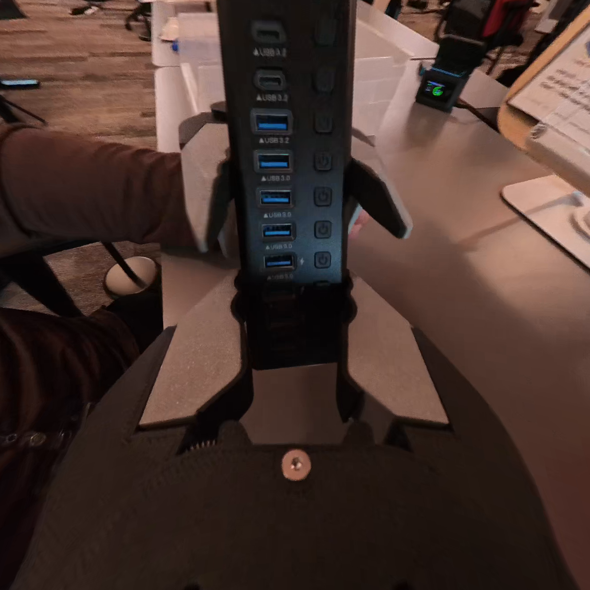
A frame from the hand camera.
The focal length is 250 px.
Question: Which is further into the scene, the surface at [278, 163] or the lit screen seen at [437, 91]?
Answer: The lit screen seen at [437, 91].

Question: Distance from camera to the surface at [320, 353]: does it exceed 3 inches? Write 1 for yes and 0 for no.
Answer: 1

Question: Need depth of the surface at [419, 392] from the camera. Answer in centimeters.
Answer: About 6.9 centimeters.

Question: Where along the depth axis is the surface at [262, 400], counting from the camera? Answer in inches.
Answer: About 7.5 inches.

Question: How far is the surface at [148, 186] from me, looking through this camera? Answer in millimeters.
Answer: About 223 millimeters.

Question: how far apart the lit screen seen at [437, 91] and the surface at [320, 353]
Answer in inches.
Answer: About 23.3 inches.

